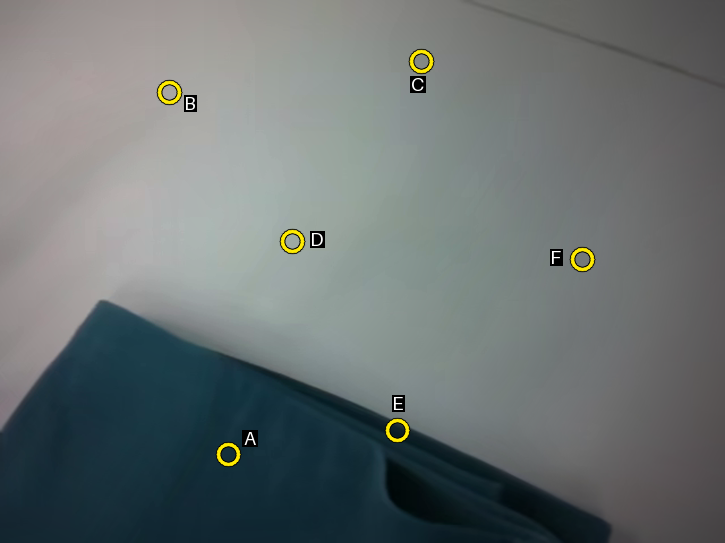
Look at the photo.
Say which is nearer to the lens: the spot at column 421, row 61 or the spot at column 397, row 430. The spot at column 397, row 430
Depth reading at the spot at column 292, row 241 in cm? Approximately 35.8 cm
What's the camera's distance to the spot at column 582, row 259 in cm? Approximately 32.0 cm
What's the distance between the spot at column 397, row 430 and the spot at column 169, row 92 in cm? Approximately 27.6 cm
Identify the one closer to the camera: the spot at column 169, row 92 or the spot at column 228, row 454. The spot at column 228, row 454
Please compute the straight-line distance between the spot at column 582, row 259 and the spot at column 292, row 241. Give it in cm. Approximately 14.5 cm
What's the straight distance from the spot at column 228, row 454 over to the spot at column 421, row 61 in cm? Approximately 25.0 cm
